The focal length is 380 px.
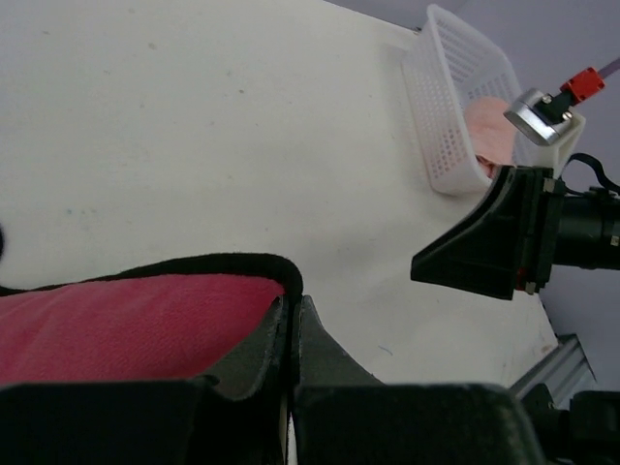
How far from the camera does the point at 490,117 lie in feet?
2.114

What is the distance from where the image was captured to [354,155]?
551mm

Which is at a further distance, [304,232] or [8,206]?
[304,232]

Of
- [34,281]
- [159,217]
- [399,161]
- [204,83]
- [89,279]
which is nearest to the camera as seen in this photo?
[34,281]

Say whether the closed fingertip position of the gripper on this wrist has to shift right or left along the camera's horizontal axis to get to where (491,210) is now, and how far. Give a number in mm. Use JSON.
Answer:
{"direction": "right", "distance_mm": 143}

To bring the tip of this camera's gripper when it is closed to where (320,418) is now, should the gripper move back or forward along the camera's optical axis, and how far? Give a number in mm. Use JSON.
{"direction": "back", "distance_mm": 116}

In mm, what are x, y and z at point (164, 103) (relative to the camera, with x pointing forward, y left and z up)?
(399, 162, 141)

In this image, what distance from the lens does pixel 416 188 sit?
0.612m

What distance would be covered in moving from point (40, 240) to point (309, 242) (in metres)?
0.261

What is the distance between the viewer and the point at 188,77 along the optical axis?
1.406 feet

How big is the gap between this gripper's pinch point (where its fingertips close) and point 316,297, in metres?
0.285

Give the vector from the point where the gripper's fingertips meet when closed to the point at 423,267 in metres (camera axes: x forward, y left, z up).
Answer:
(0.171, -0.099, -0.003)

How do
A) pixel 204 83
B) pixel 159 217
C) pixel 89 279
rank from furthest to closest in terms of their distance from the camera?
pixel 204 83 > pixel 159 217 > pixel 89 279

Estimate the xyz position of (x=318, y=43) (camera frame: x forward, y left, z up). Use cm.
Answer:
(58.9, -0.3, 30.2)

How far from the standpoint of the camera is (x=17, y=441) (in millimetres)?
30

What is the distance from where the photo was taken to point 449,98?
575mm

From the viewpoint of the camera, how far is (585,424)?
46.6cm

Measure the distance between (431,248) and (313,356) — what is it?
0.891 ft

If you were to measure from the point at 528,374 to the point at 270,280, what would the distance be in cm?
63.7

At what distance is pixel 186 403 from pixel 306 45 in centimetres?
61.9

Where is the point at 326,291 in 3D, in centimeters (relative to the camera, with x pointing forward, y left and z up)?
(44.1, -1.2, -6.5)

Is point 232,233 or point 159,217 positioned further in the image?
point 232,233

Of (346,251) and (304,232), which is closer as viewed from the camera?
(304,232)

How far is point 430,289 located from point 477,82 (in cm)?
50.5

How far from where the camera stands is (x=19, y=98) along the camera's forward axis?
321 mm

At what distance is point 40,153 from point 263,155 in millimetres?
220

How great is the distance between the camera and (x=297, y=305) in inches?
4.89
